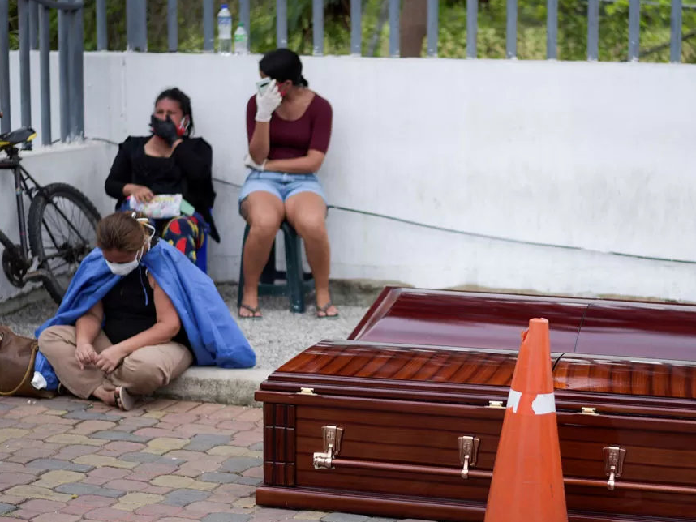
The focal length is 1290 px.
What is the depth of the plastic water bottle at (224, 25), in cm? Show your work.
Endpoints: (224, 3), (224, 53)
Physical size ≈ 32.6 cm
Apparent size = 53 − 3 = 50 px
Distance = focal length × physical size ÷ apparent size = 1290 × 32.6 ÷ 50 = 841.1 cm
